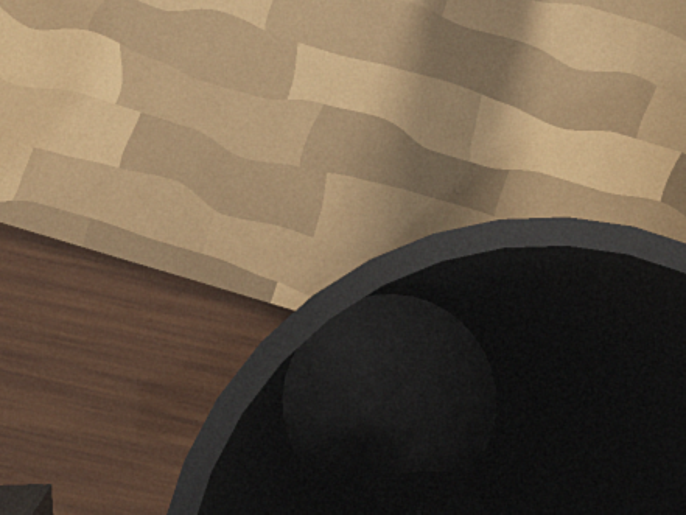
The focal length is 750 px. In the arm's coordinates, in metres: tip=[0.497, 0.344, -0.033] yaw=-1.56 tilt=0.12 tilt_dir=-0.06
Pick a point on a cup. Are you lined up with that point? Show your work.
Cup: at (465, 381)
Going straight down, the gripper lands at: (236, 452)
Error right in the picture: about 0.055 m
Error up in the picture: about 0.016 m
Picture right, in the arm's axes = (cos(yaw), sin(yaw)) = (cos(-1.56), sin(-1.56)) = (0.011, -1.000)
Picture up, in the arm's axes = (-sin(yaw), cos(yaw)) = (1.000, 0.011)
Move = error right * picture right + error up * picture up = 0.055 * (0.011, -1.000) + 0.016 * (1.000, 0.011) = (0.017, -0.055) m
Goal = tip + move = (0.497, 0.344) + (0.017, -0.055) = (0.514, 0.289) m
Length of the move = sqrt(0.017^2 + (-0.055)^2) = 0.058 m
Lined up (within 0.02 m)? 0.058 >= 0.02, so no
